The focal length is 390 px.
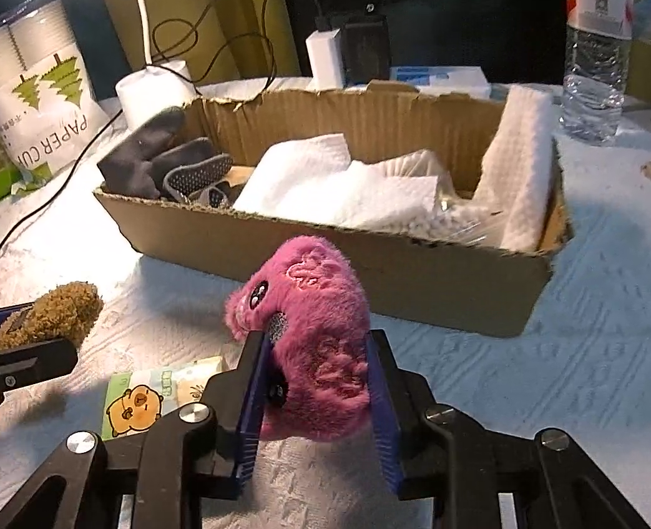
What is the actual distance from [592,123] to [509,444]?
0.319m

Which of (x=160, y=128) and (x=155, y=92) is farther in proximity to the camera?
(x=155, y=92)

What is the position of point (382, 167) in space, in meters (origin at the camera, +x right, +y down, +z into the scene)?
(0.035, -0.059, 0.226)

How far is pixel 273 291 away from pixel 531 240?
115mm

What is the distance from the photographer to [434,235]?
0.606 ft

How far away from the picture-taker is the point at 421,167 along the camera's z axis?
22.0 centimetres

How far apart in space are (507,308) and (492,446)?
97 mm

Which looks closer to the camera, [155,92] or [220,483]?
[220,483]

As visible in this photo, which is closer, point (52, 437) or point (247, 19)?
point (52, 437)

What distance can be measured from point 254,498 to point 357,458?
1.90 inches

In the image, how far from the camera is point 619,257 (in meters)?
0.190

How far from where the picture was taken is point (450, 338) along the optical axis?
182 millimetres

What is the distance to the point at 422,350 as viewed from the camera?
0.594 feet

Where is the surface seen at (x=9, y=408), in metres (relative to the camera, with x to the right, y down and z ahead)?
(-0.208, 0.100, 0.178)

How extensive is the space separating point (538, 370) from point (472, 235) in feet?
0.249

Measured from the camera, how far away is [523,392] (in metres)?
0.154

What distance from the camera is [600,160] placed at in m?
0.256

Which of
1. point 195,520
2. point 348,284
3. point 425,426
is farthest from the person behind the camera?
point 348,284

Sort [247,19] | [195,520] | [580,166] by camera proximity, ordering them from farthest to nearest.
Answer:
[247,19] → [580,166] → [195,520]

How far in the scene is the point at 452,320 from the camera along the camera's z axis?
177 millimetres

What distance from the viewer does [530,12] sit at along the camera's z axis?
57.8 cm

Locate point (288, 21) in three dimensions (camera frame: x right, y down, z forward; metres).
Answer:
(-0.059, -0.391, 0.530)

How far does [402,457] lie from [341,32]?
1.192ft
